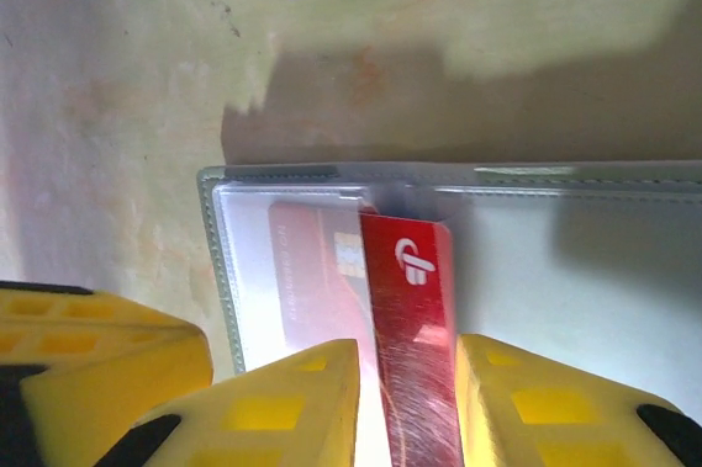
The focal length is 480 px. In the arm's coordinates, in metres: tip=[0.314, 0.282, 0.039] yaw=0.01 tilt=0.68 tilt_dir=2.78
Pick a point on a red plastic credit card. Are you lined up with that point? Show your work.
Red plastic credit card: pixel (411, 307)
Where the gripper would land if lowered straight down: (442, 331)
Gap right in the image ≈ -0.008 m
Gap up in the image ≈ 0.004 m
Image right, in the arm's axes = (cos(yaw), sin(yaw)) = (cos(0.01), sin(0.01)) = (1.000, 0.010)
Image up, in the arm's axes = (-sin(yaw), cos(yaw)) = (-0.010, 1.000)
Move = gap right · image right + gap up · image up = -0.008 · (1.000, 0.010) + 0.004 · (-0.010, 1.000) = (-0.008, 0.004) m
Target = tip + move = (0.314, 0.282) + (-0.008, 0.004) = (0.306, 0.286) m
Length of the move = √((-0.008)² + 0.004²) = 0.009 m
Lined up (within 0.02 m)? 0.009 < 0.02, so yes
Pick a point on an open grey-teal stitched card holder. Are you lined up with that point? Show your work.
Open grey-teal stitched card holder: pixel (592, 295)
Where the gripper would land if lowered straight down: (442, 331)
Gap right in the image ≈ 0.027 m
Gap up in the image ≈ 0.013 m
Image right, in the arm's axes = (cos(yaw), sin(yaw)) = (cos(0.01), sin(0.01)) = (1.000, 0.010)
Image up, in the arm's axes = (-sin(yaw), cos(yaw)) = (-0.010, 1.000)
Move = gap right · image right + gap up · image up = 0.027 · (1.000, 0.010) + 0.013 · (-0.010, 1.000) = (0.027, 0.013) m
Target = tip + move = (0.314, 0.282) + (0.027, 0.013) = (0.341, 0.295) m
Length of the move = √(0.027² + 0.013²) = 0.030 m
Lined up (within 0.02 m)? 0.030 ≥ 0.02, so no
